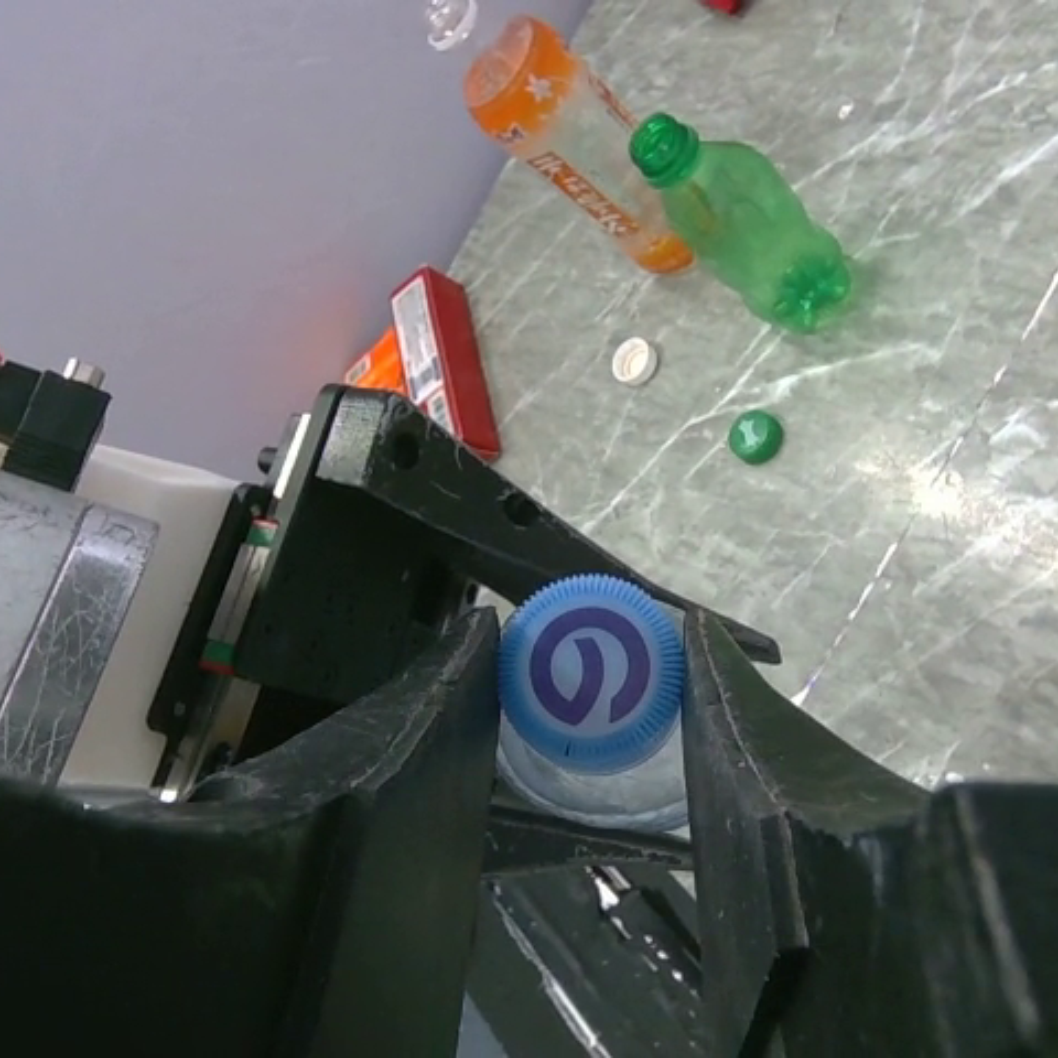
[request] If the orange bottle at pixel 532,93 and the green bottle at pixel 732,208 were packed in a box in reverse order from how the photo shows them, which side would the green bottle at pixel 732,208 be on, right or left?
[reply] Left.
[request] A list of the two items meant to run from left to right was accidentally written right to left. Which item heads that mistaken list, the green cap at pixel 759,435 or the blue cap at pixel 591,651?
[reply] The green cap.
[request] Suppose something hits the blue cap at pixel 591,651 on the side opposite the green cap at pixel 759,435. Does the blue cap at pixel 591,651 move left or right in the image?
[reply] Right.
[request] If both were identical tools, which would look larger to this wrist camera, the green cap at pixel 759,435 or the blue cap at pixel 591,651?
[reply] The blue cap.
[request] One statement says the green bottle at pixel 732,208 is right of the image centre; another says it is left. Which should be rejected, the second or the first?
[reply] The second.
